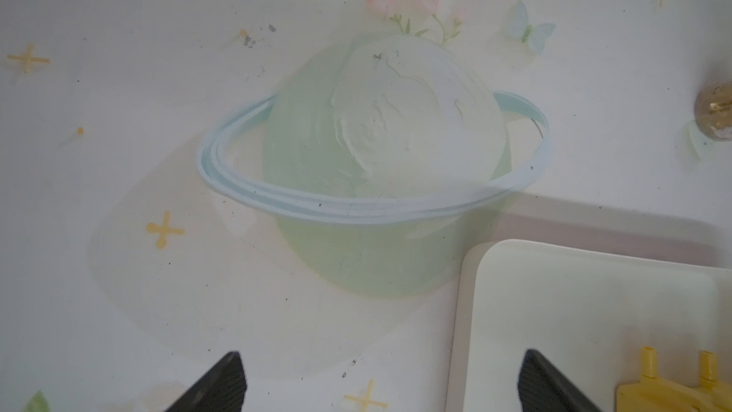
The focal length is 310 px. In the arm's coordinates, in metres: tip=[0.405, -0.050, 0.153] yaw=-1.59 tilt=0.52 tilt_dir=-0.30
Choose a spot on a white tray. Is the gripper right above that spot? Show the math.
White tray: pixel (583, 305)
Where the gripper would land: (357, 270)
Gap right in the picture ≈ 0.191 m
Gap up in the picture ≈ -0.035 m
Picture right, in the arm's axes = (cos(yaw), sin(yaw)) = (cos(-1.59), sin(-1.59)) = (-0.019, -1.000)
Picture up, in the arm's axes = (-sin(yaw), cos(yaw)) = (1.000, -0.019)
Move = gap right · picture right + gap up · picture up = 0.191 · (-0.019, -1.000) + (-0.035) · (1.000, -0.019) = (-0.039, -0.190) m
Goal = tip + move = (0.405, -0.050) + (-0.039, -0.190) = (0.366, -0.240) m
Distance to move = √((-0.039)² + (-0.190)²) = 0.194 m
Lined up (within 0.02 m)? 0.194 ≥ 0.02, so no
